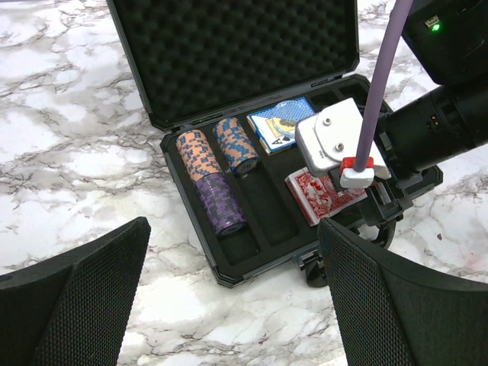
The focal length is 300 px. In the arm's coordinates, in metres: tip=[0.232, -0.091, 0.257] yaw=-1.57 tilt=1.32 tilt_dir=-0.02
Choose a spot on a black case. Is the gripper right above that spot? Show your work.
Black case: at (210, 60)
Spot straight below the gripper: (223, 279)
Gap right in the image ≈ -0.027 m
Gap up in the image ≈ 0.277 m
Image right, in the arm's axes = (cos(yaw), sin(yaw)) = (cos(-1.57), sin(-1.57)) = (0.001, -1.000)
Image up, in the arm's axes = (-sin(yaw), cos(yaw)) = (1.000, 0.001)
Move = gap right × image right + gap up × image up = -0.027 × (0.001, -1.000) + 0.277 × (1.000, 0.001) = (0.277, 0.027) m
Goal = tip + move = (0.232, -0.091) + (0.277, 0.027) = (0.509, -0.064) m
Length of the move = √(0.277² + 0.027²) = 0.278 m
Lined up (within 0.02 m)? 0.278 ≥ 0.02, so no
